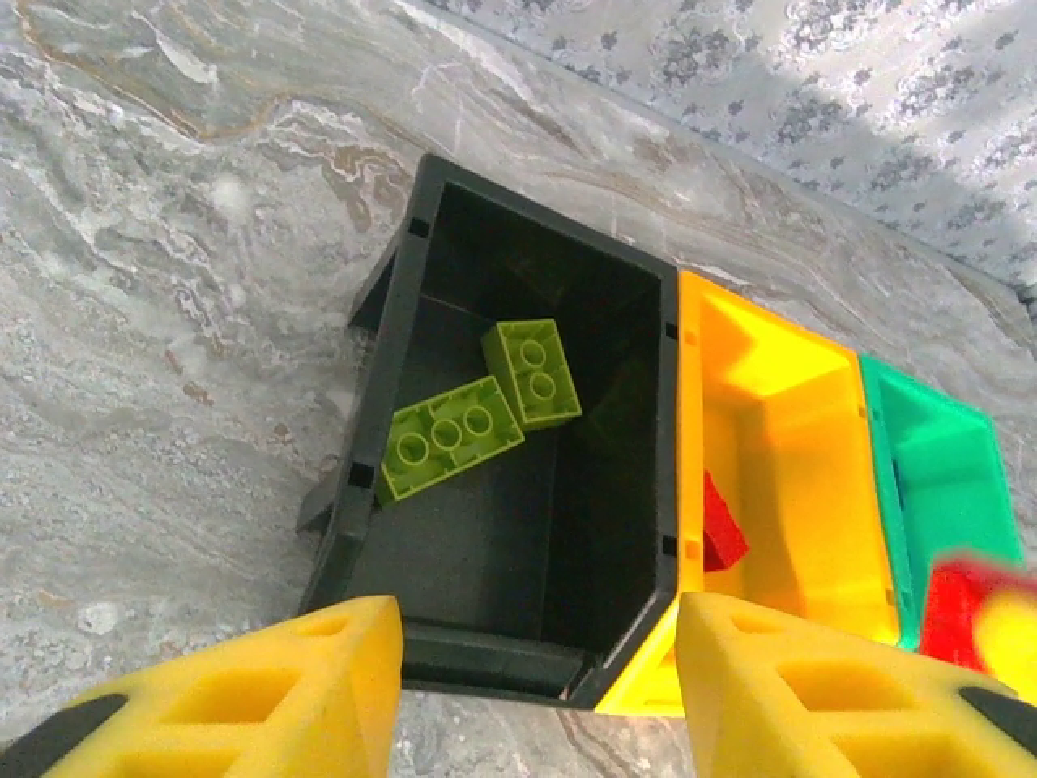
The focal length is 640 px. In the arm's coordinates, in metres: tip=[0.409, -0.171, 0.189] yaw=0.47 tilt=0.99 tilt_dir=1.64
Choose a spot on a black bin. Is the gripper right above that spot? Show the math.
Black bin: at (527, 568)
Where the gripper would land: (296, 658)
Gap right in the picture: about 0.093 m
Gap up in the picture: about 0.039 m
Picture right, in the arm's axes = (cos(yaw), sin(yaw)) = (cos(0.47), sin(0.47)) = (0.892, 0.453)
Picture up, in the arm's axes = (-sin(yaw), cos(yaw)) = (-0.453, 0.892)
Move = gap right * picture right + gap up * picture up = 0.093 * (0.892, 0.453) + 0.039 * (-0.453, 0.892) = (0.065, 0.077) m
Target = tip + move = (0.409, -0.171) + (0.065, 0.077) = (0.474, -0.094) m
Length of the move = sqrt(0.065^2 + 0.077^2) = 0.101 m
Lined up (within 0.02 m)? 0.101 >= 0.02, so no
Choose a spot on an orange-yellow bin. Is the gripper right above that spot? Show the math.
Orange-yellow bin: at (772, 417)
Where the gripper would land: (296, 658)
Gap right in the picture: about 0.232 m
Gap up in the picture: about 0.128 m
Picture right, in the arm's axes = (cos(yaw), sin(yaw)) = (cos(0.47), sin(0.47)) = (0.892, 0.453)
Picture up, in the arm's axes = (-sin(yaw), cos(yaw)) = (-0.453, 0.892)
Move = gap right * picture right + gap up * picture up = 0.232 * (0.892, 0.453) + 0.128 * (-0.453, 0.892) = (0.149, 0.219) m
Target = tip + move = (0.409, -0.171) + (0.149, 0.219) = (0.558, 0.048) m
Length of the move = sqrt(0.149^2 + 0.219^2) = 0.265 m
Lined up (within 0.02 m)? 0.265 >= 0.02, so no
